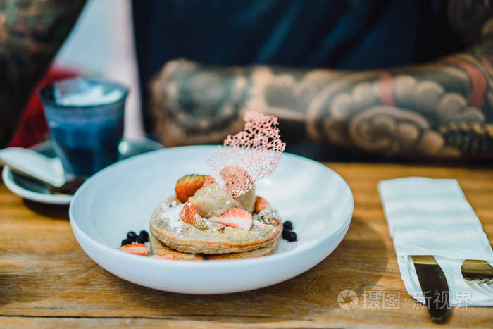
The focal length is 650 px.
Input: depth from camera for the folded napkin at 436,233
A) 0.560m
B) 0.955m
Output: A
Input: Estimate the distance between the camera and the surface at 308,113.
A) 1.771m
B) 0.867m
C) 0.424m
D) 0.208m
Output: B
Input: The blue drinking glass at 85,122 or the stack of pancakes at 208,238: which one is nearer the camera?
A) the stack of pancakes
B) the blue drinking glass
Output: A
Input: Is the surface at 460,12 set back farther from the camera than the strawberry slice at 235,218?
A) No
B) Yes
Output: B
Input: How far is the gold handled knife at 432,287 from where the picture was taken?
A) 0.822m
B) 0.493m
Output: B
